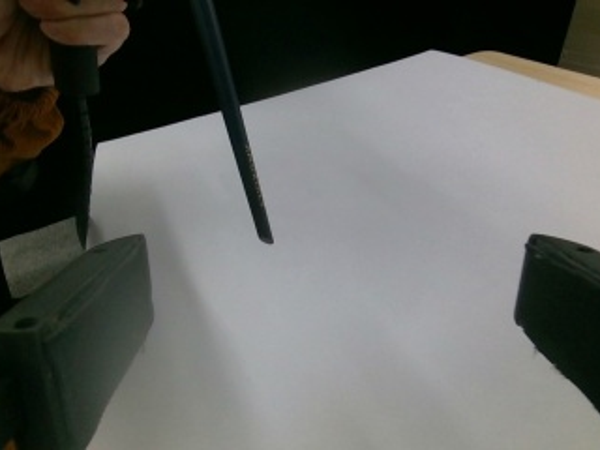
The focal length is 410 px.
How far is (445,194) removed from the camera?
315 mm

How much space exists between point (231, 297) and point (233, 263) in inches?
1.29

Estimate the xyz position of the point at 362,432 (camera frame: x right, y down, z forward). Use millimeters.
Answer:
(28, 94, 184)

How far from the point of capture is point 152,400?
0.696 ft

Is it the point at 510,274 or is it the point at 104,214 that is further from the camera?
the point at 104,214

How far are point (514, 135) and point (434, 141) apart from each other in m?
0.07

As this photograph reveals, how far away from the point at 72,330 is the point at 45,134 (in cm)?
24.8

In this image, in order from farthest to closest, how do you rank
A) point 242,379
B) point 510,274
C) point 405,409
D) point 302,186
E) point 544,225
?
point 302,186
point 544,225
point 510,274
point 242,379
point 405,409

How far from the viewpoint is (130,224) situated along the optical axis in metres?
0.35

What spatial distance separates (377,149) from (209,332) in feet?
0.78

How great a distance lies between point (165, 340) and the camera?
243mm

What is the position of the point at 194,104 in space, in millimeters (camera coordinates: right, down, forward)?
(-227, -260, 869)

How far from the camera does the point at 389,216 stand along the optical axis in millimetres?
304

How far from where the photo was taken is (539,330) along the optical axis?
3.48 inches

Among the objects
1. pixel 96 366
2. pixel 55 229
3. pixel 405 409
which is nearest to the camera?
pixel 96 366

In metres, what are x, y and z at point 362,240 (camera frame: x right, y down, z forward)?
(0.044, 0.011, 0.287)

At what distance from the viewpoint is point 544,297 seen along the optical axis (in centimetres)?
8.6

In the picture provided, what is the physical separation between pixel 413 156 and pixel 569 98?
189 millimetres

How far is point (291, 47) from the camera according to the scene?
0.86 m

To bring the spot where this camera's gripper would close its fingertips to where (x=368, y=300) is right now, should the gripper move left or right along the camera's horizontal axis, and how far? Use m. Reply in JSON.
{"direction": "right", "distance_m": 0.033}

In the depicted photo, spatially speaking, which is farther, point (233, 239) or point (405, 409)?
point (233, 239)

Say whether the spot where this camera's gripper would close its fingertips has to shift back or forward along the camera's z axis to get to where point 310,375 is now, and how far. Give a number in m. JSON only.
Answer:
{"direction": "forward", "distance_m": 0.098}

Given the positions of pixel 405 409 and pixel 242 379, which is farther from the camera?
pixel 242 379

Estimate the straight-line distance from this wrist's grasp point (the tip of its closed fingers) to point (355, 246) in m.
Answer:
0.17

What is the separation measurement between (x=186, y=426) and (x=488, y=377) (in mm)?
148

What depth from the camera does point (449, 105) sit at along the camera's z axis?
1.441 ft

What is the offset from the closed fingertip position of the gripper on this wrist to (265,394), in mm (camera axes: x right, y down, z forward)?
(-26, 78, 93)
